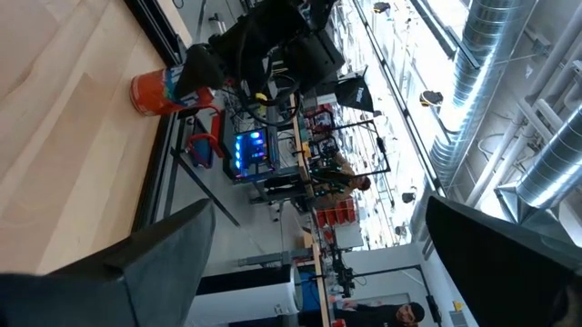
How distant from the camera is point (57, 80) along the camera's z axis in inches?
12.70

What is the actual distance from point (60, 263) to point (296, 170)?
9.705ft

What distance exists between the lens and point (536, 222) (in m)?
2.495

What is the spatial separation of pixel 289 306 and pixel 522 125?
317.4 centimetres

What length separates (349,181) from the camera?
126.37 inches

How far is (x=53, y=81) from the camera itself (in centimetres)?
31.7

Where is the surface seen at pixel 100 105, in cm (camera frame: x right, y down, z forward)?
(-24.3, -7.3, 38.0)

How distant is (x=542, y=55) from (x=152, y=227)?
3.528m

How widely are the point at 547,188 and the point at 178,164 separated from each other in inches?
110.60

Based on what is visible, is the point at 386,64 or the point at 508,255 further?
the point at 386,64

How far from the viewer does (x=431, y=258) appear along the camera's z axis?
4.184 m

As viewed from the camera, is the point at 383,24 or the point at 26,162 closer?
the point at 26,162

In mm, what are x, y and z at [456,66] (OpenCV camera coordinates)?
(1795, -1012, 3109)

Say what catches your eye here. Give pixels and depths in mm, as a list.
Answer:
- red can (160, 93): 447 mm

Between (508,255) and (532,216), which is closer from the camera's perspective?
(508,255)

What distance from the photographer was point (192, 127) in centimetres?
261.9

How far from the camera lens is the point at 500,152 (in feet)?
10.639

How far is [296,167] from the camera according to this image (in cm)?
323.6
